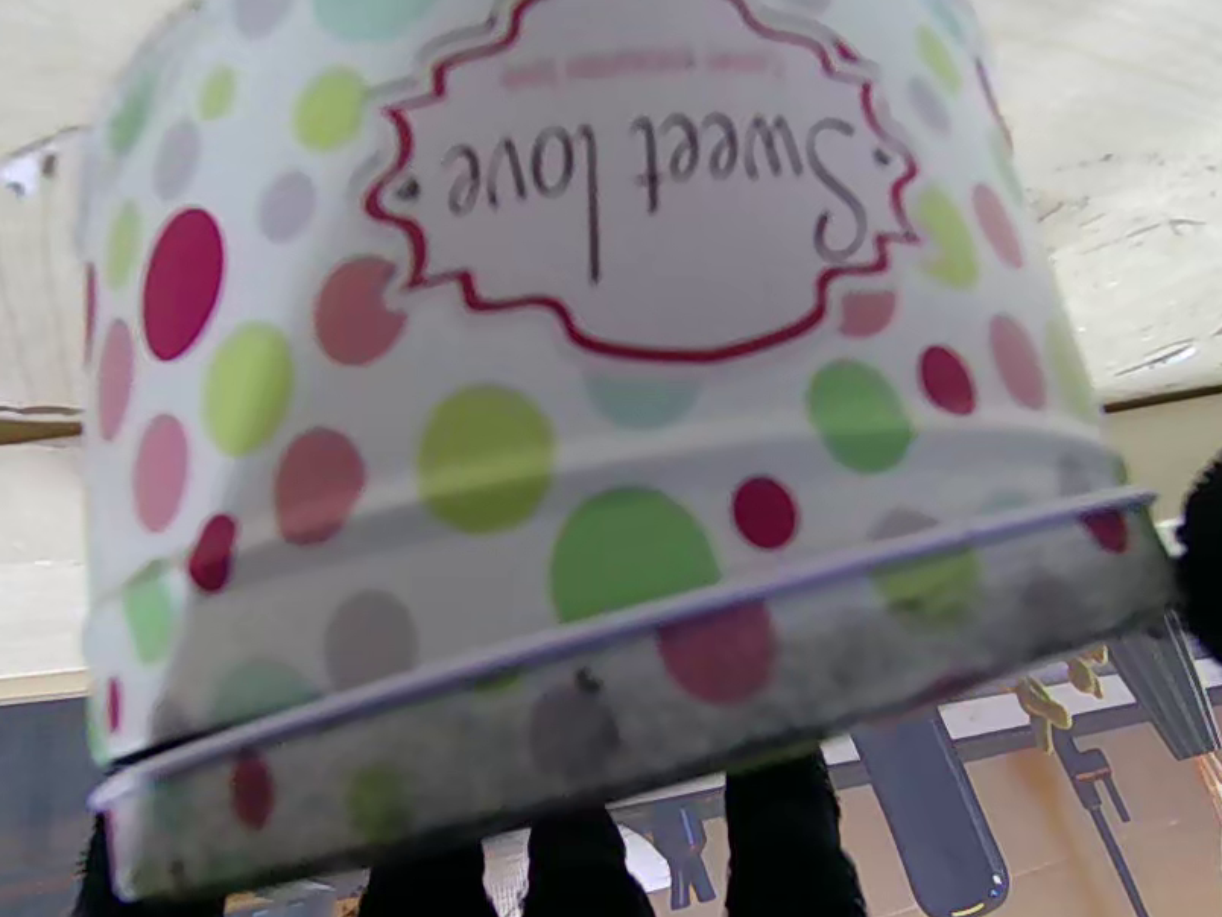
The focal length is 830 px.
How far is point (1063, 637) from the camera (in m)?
0.065
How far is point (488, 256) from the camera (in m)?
0.064
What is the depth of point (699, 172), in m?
0.065
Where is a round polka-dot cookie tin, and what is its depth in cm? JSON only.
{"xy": [608, 476], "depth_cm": 5.9}
